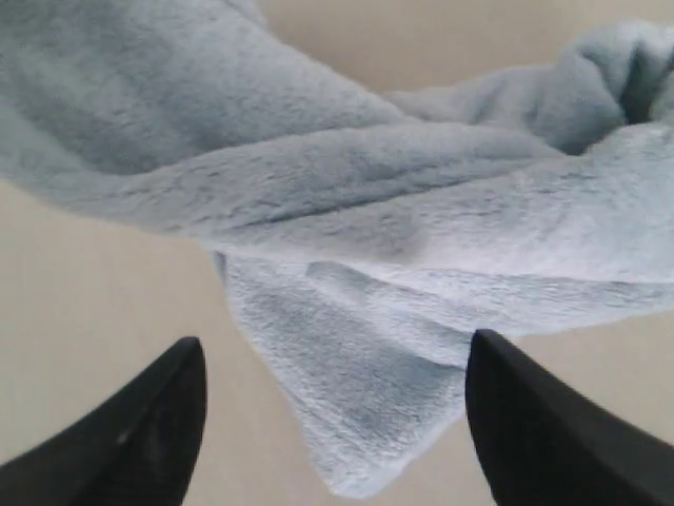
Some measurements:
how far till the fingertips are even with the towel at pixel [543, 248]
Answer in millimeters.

58 millimeters

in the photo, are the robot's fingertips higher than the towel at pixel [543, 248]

no

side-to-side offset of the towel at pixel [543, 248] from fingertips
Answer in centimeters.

right 7 centimeters

